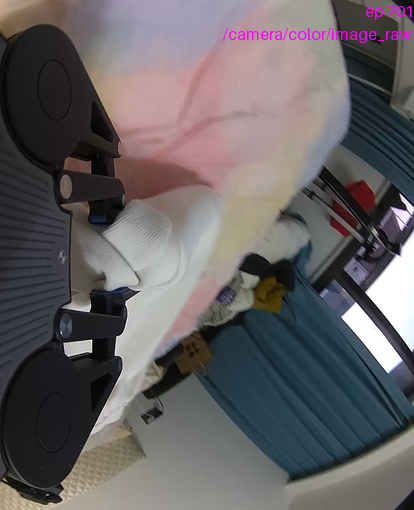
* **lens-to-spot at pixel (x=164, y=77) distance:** 0.20 metres
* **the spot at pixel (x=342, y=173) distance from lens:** 1.39 metres
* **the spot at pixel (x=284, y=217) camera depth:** 1.24 metres
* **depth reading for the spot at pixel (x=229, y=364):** 2.00 metres
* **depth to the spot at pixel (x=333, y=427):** 1.38 metres
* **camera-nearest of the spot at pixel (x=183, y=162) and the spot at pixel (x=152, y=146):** The spot at pixel (x=152, y=146)
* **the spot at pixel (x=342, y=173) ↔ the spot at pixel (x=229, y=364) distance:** 1.86 metres
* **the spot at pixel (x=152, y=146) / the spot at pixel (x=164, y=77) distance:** 0.09 metres
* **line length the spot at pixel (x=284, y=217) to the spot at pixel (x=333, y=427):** 1.84 metres
